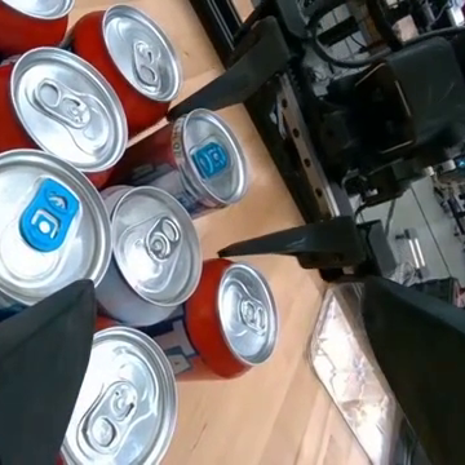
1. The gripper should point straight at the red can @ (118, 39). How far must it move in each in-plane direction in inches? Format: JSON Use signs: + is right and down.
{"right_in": -1.7, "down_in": -2.9}
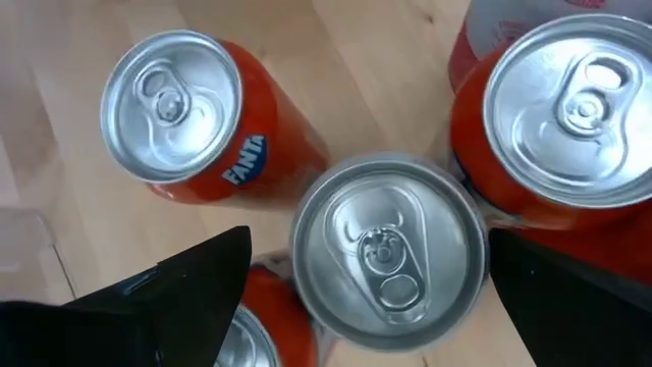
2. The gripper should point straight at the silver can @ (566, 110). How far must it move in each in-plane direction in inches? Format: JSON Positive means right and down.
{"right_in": 2.1, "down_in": -1.8}
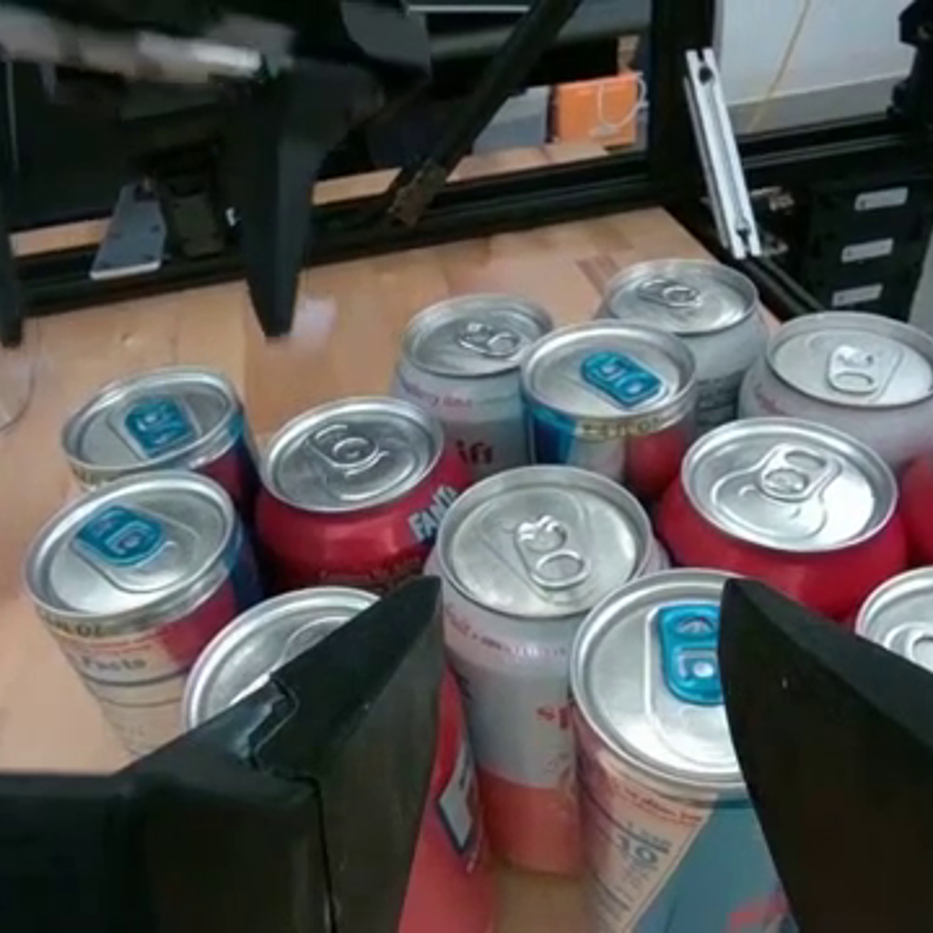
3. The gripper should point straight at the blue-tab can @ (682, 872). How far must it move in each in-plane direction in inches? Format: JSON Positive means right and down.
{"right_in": 1.2, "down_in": 2.9}
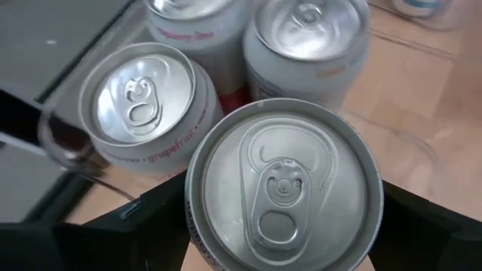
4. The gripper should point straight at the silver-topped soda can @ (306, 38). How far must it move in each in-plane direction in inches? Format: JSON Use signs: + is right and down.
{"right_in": 0.7, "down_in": -2.4}
